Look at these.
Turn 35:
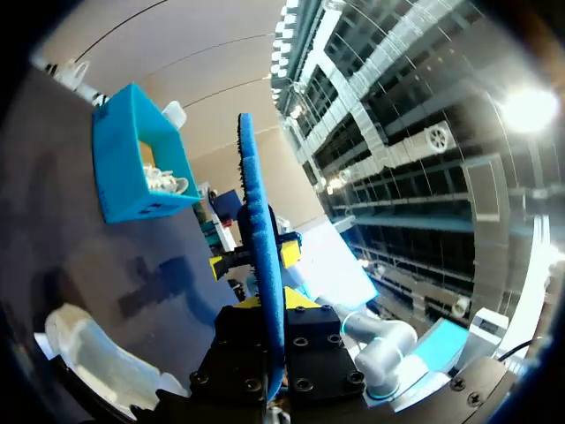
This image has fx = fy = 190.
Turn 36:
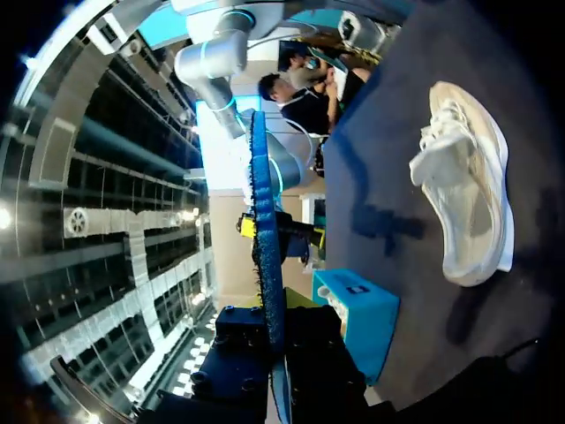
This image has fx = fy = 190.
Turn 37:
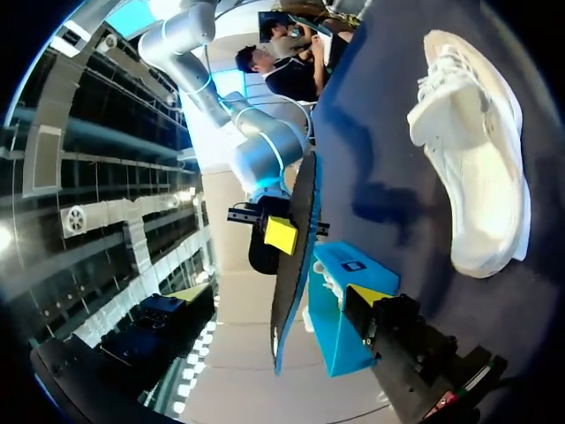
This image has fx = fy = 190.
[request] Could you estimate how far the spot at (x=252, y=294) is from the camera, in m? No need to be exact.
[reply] 2.5 metres
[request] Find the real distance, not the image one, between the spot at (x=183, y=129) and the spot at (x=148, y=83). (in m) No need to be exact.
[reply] 2.4 metres
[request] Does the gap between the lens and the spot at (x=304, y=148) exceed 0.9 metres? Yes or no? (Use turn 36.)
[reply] Yes
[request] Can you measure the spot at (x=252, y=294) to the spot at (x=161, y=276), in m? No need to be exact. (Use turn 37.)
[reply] 3.6 metres
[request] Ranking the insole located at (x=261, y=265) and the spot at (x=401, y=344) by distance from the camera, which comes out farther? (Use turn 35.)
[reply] The spot at (x=401, y=344)
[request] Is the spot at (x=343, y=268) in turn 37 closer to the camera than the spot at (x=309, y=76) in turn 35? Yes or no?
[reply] Yes
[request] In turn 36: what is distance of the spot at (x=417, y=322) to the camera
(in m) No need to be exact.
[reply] 0.3 metres
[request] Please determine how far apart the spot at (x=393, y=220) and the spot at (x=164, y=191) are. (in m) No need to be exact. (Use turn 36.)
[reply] 6.5 metres
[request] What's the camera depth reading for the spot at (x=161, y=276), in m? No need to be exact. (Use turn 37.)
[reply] 4.4 metres
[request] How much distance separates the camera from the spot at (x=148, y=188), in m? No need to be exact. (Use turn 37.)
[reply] 4.6 metres
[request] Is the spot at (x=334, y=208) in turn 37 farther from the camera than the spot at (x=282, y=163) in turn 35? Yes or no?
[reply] No
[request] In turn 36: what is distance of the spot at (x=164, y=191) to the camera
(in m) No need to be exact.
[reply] 5.3 metres
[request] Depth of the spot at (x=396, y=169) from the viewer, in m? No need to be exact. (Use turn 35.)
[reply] 4.4 metres
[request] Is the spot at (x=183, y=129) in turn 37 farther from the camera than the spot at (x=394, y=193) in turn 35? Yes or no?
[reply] Yes
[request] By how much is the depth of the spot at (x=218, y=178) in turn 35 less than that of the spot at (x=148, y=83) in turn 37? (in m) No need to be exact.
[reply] 1.1 metres
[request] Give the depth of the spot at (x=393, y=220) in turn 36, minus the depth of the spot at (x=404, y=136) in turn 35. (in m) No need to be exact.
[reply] -3.3 metres
